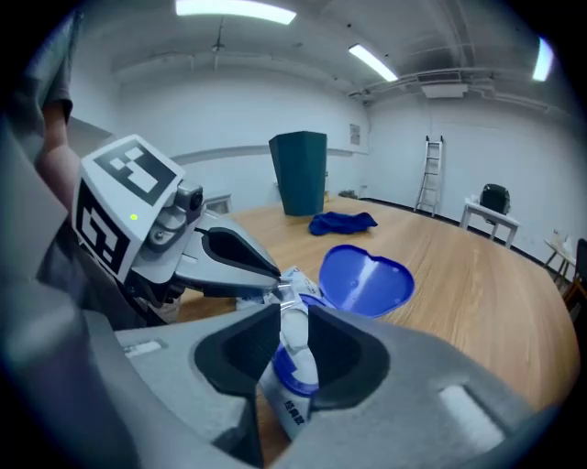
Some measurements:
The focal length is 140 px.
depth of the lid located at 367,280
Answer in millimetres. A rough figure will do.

Approx. 129 mm.

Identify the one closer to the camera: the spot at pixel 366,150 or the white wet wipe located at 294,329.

The white wet wipe located at 294,329.

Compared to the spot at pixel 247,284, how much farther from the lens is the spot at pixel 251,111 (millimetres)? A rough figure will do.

Approx. 1765 mm.

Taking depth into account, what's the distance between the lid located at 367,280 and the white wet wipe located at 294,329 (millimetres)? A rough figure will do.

Approx. 86 mm.

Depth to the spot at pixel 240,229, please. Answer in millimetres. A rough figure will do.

Approx. 156 mm.

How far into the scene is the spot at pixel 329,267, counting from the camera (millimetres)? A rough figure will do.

Approx. 164 mm.

